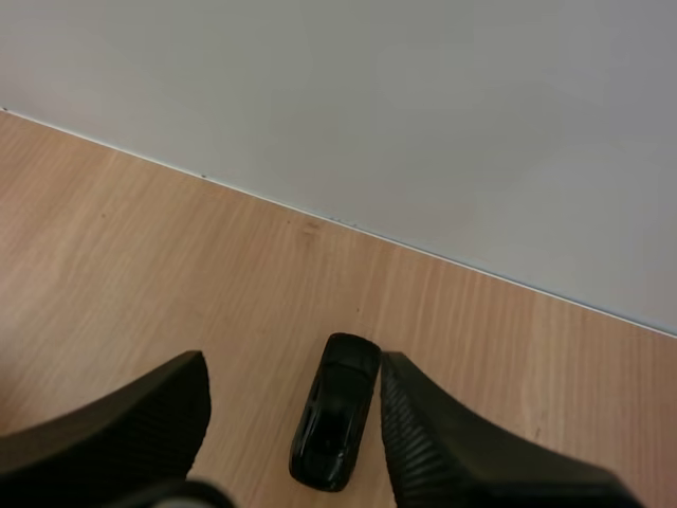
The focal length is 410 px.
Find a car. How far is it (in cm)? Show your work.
Position in the image: (325, 445)
Opposite edges: (312, 487), (362, 338)
Span in the image = √((362 − 312)² + (487 − 338)²) = 157 px
Physical span ≈ 6.5 cm
Depth = focal length × physical span / span in the image = 410 × 6.5 / 157 = 17.0 cm
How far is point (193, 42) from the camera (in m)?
0.153
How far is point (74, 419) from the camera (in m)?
0.078
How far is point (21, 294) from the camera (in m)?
0.206
